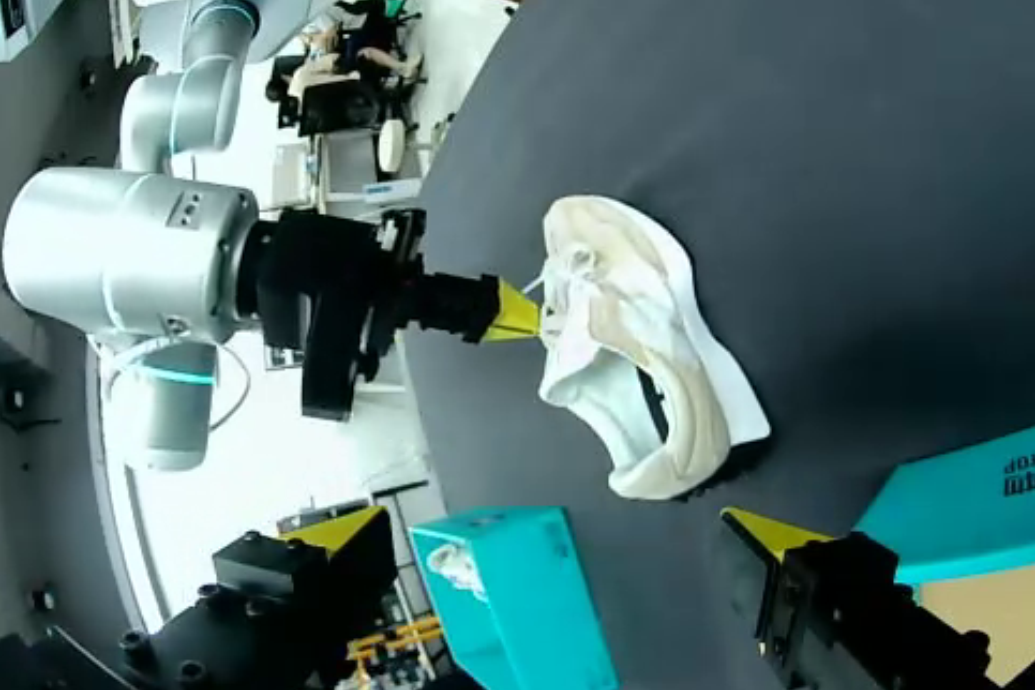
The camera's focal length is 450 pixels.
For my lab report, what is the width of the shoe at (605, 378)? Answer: around 137 mm
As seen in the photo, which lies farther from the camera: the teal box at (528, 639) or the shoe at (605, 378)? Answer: the teal box
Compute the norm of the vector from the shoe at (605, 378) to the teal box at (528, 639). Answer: around 376 mm
